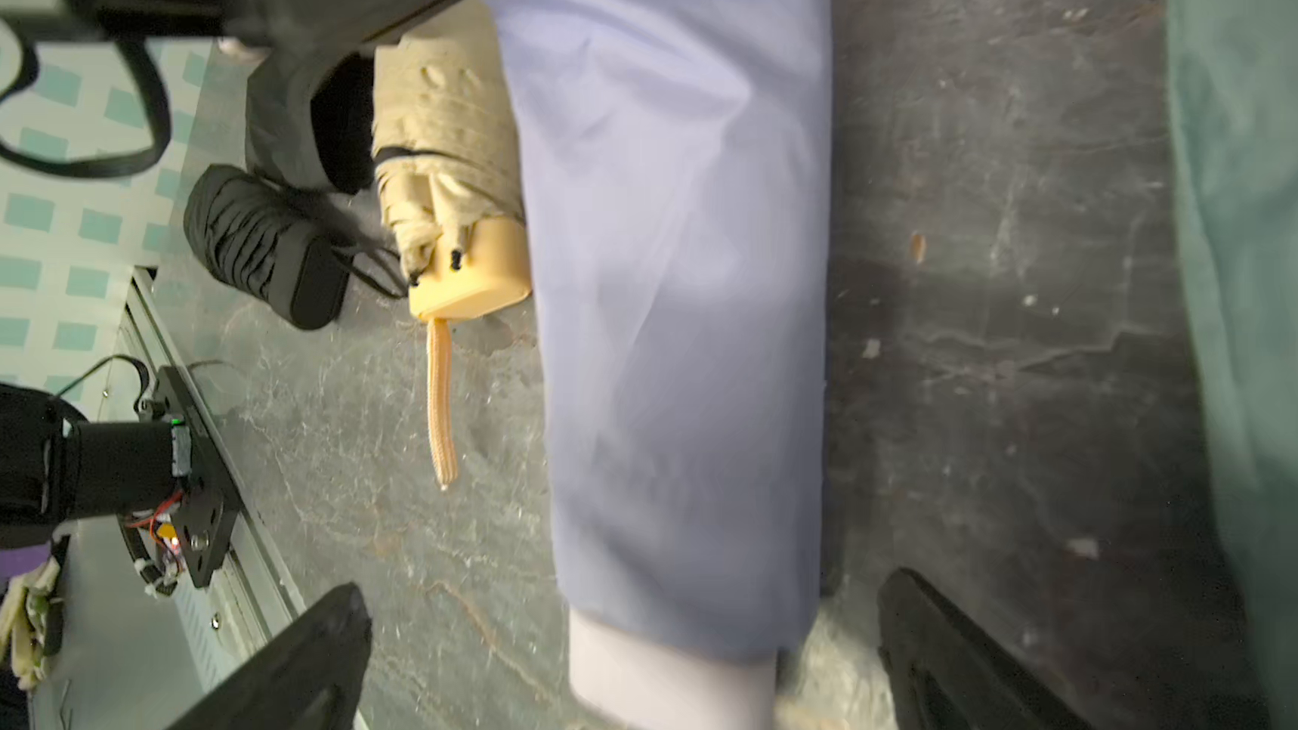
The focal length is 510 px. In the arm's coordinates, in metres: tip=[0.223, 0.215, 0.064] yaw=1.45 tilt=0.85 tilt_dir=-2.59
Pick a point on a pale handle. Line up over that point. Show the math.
Pale handle: pixel (672, 688)
Where the gripper would land: (738, 562)
Gap right in the image ~ -0.005 m
Gap up in the image ~ -0.022 m
Image right, in the arm's axes = (cos(yaw), sin(yaw)) = (cos(1.45), sin(1.45)) = (0.121, 0.993)
Image up, in the arm's axes = (-sin(yaw), cos(yaw)) = (-0.993, 0.121)
Move = gap right * image right + gap up * image up = -0.005 * (0.121, 0.993) + (-0.022) * (-0.993, 0.121) = (0.021, -0.008) m
New position = tip + move = (0.223, 0.215) + (0.021, -0.008) = (0.244, 0.207) m
Distance to move = sqrt(0.021**2 + (-0.008)**2) = 0.022 m
Lined up before moving (within 0.02 m)? 0.022 >= 0.02, so no
